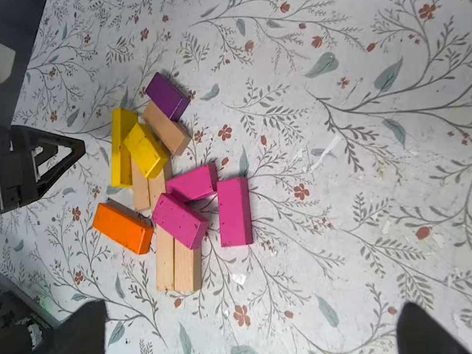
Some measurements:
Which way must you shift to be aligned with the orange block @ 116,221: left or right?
left
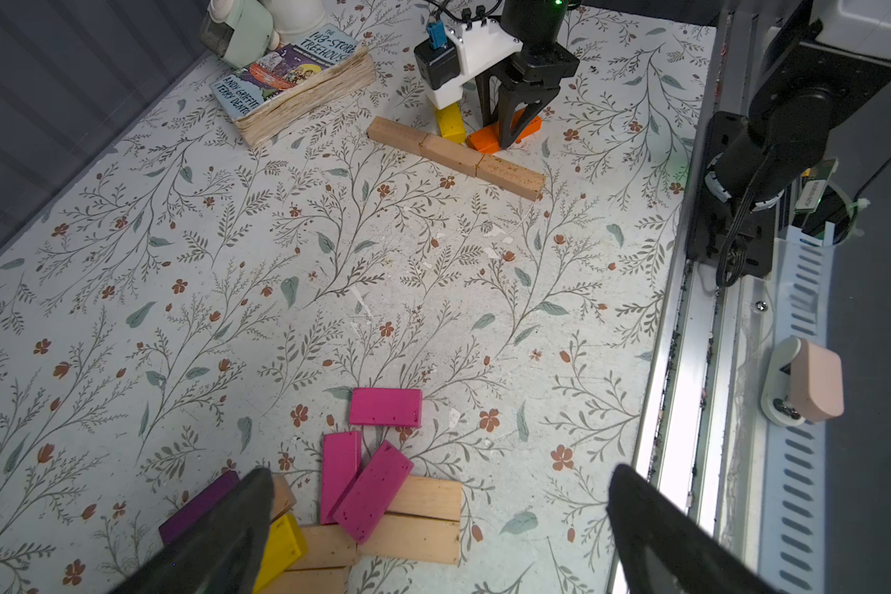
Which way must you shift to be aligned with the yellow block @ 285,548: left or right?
left
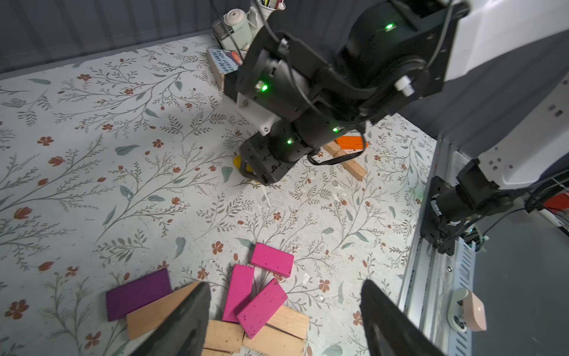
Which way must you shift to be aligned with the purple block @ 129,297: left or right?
left
